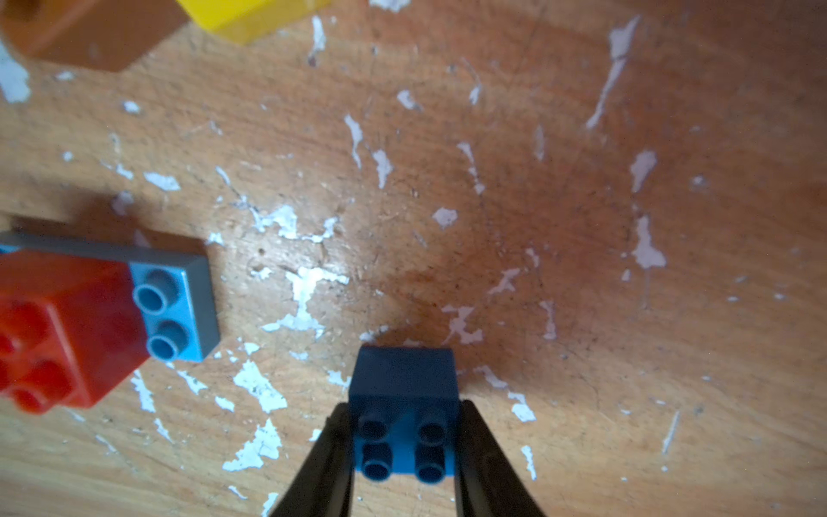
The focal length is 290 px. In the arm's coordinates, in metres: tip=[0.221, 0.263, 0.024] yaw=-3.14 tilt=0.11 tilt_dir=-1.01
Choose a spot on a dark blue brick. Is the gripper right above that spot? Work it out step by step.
Dark blue brick: pixel (405, 380)
Spot straight below the gripper: (406, 417)
Offset right in the image ~ 0.000 m
Offset up in the image ~ 0.018 m
Image right, in the arm's axes = (cos(yaw), sin(yaw)) = (cos(-3.14), sin(-3.14)) = (-1.000, -0.002)
Image up, in the arm's axes = (-sin(yaw), cos(yaw)) = (0.002, -1.000)
Move = offset right * image right + offset up * image up = 0.000 * (-1.000, -0.002) + 0.018 * (0.002, -1.000) = (0.000, -0.018) m
Goal = tip + move = (0.221, 0.263) + (0.000, -0.018) = (0.221, 0.245) m
Length of the move = sqrt(0.000**2 + (-0.018)**2) = 0.018 m
Lined up (within 0.02 m)? 0.018 < 0.02, so yes
